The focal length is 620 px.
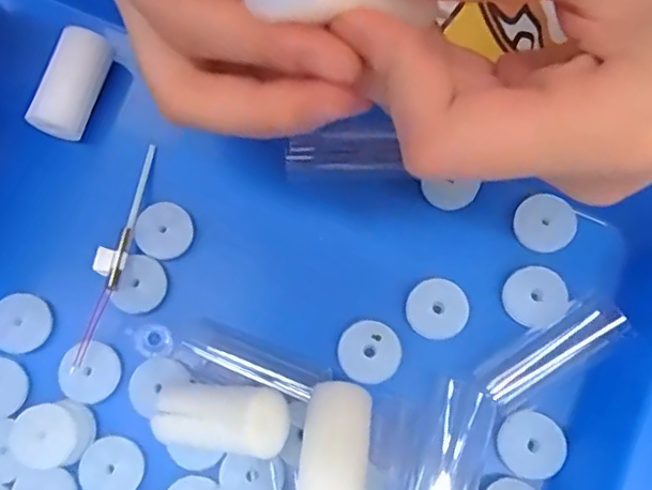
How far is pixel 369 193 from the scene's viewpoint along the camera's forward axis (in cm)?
23.5

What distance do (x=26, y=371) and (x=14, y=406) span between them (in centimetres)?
1.2

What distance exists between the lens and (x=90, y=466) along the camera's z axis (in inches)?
8.14

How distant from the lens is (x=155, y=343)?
223 mm

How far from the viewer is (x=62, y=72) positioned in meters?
0.23

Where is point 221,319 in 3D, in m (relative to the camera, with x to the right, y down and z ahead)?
(-0.039, 0.027, 0.226)

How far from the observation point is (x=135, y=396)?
21.2 centimetres

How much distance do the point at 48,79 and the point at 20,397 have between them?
0.12 m

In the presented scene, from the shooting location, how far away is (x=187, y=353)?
222mm

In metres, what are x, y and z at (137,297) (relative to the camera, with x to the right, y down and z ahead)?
(-0.069, 0.019, 0.224)

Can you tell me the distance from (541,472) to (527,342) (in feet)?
0.14

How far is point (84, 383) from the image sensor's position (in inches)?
8.42

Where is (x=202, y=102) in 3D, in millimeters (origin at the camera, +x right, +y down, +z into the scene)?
(-33, -37, 163)

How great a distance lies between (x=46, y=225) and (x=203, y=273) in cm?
8.1

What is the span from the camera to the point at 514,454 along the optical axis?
20.4cm

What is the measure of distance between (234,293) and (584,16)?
145 mm

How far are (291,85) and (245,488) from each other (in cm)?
13.1

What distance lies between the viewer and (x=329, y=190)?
9.25 inches
